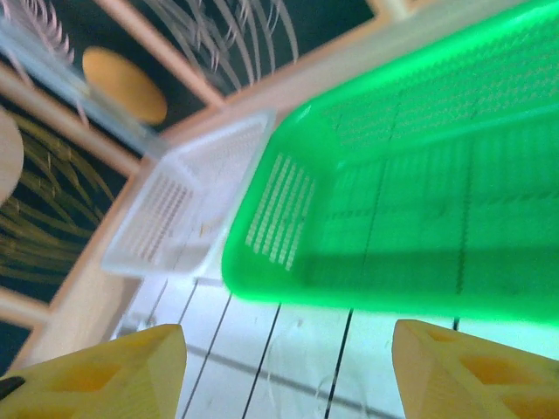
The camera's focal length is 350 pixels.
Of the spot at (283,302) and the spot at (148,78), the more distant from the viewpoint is the spot at (148,78).
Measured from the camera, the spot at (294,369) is 13.9 inches away.
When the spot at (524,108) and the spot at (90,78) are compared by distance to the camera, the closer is the spot at (524,108).
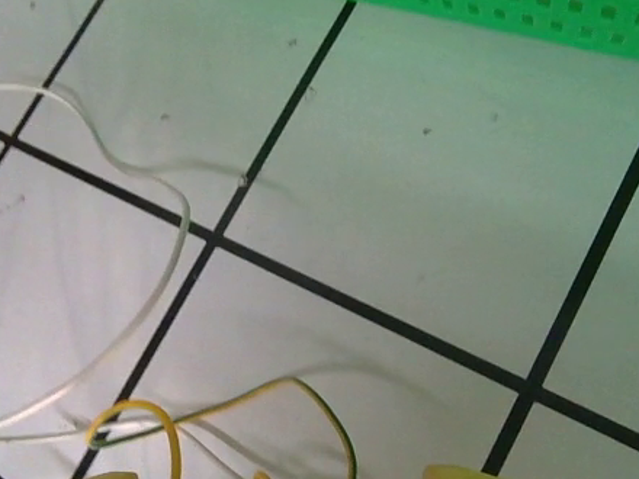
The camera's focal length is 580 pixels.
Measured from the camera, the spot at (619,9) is 5.7 inches away.
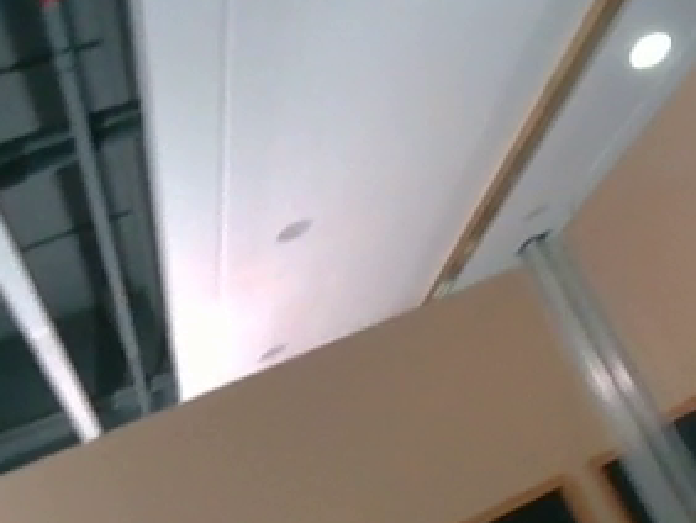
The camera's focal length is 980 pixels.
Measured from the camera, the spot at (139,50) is 89.2 inches away.
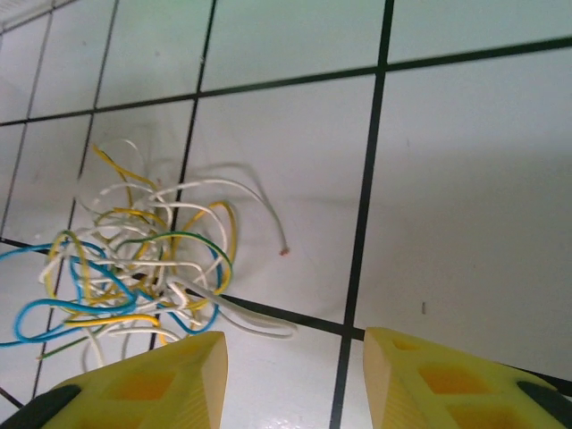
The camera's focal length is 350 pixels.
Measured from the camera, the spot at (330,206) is 5.4 inches away.
